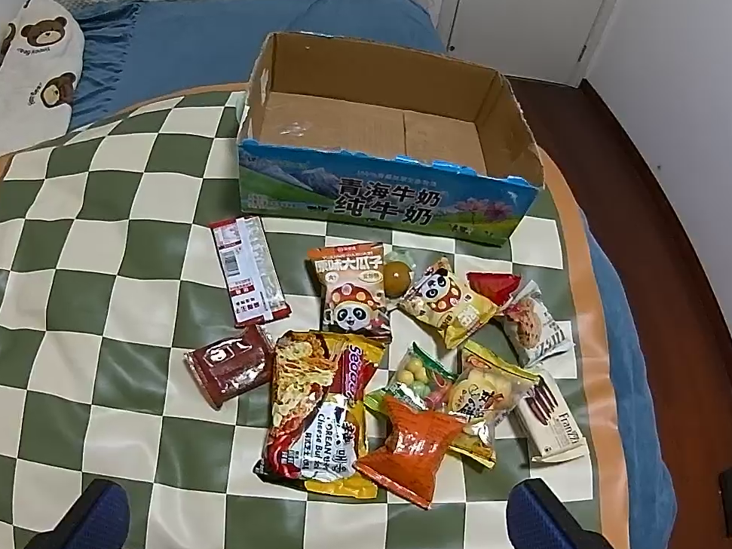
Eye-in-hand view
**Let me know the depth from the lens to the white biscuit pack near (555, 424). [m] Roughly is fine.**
The camera is 0.44 m from the white biscuit pack near (555, 424).

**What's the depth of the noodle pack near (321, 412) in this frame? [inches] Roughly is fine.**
Maybe 17 in.

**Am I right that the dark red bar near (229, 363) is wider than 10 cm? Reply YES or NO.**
NO.

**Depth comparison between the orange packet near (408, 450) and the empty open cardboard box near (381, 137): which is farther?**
I think the empty open cardboard box.

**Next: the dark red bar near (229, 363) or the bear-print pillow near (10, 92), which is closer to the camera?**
The dark red bar is the nearer one.

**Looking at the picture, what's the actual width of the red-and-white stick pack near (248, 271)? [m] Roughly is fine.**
Probably around 0.06 m.

